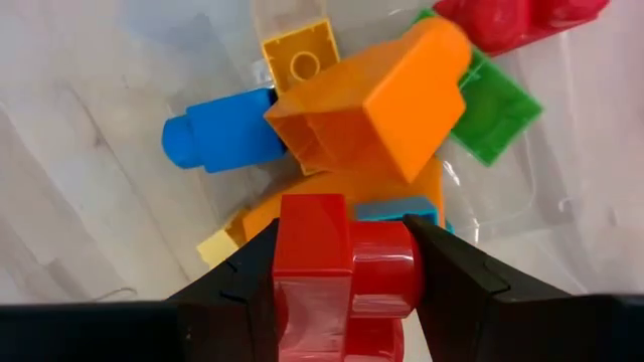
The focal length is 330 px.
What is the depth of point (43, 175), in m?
0.20
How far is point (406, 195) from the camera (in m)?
0.14
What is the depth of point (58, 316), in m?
0.04
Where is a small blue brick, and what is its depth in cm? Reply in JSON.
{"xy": [222, 139], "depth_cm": 14.7}
